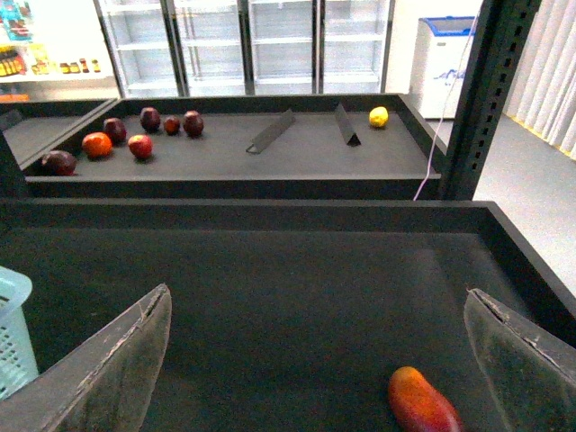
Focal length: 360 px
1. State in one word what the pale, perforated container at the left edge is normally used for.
Storage
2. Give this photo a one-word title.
Produce
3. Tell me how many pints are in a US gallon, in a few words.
Eight pints
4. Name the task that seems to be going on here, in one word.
Sorting
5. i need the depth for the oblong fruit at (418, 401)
Roughly 17.2 inches.
